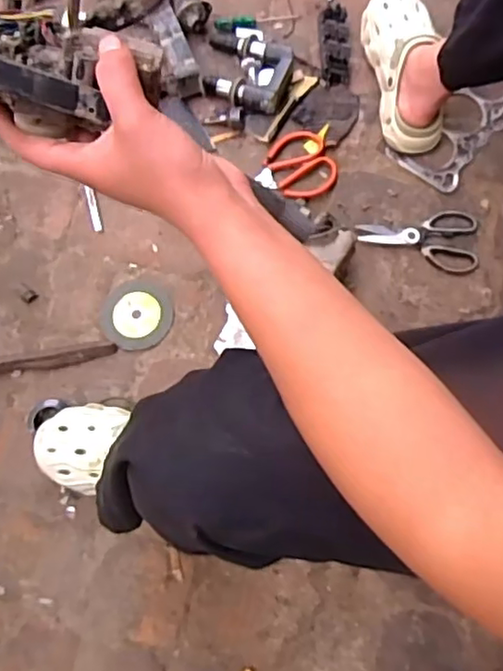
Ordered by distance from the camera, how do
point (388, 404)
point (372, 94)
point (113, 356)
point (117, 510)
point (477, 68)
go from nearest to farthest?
point (388, 404) → point (117, 510) → point (477, 68) → point (113, 356) → point (372, 94)

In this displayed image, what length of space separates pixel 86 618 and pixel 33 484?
0.598ft

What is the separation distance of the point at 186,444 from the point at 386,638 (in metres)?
0.60

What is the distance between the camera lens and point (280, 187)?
37.63 inches

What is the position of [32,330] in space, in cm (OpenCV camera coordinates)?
(-31.4, -1.0, 91.8)

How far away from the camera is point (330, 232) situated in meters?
0.84

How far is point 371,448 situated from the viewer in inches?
12.59

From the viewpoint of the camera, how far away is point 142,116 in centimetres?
32.8

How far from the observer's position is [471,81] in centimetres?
81.7

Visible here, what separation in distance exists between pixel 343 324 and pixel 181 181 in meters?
0.12

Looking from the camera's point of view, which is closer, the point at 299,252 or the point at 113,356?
the point at 299,252

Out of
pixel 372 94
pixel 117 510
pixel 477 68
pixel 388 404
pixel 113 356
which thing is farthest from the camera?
pixel 372 94

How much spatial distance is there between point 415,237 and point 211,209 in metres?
0.64

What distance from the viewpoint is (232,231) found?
34.2 cm

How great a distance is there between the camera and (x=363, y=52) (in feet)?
3.29

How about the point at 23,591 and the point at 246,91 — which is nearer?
the point at 23,591

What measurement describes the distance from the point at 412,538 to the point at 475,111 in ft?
2.85

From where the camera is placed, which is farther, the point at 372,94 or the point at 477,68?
the point at 372,94

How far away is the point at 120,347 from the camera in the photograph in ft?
2.95

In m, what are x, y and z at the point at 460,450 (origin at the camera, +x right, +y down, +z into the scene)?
(0.104, 0.057, 0.316)

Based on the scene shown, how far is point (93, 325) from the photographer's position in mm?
916

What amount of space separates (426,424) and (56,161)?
0.837 feet

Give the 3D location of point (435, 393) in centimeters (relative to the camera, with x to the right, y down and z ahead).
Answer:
(9.7, 3.0, 33.3)
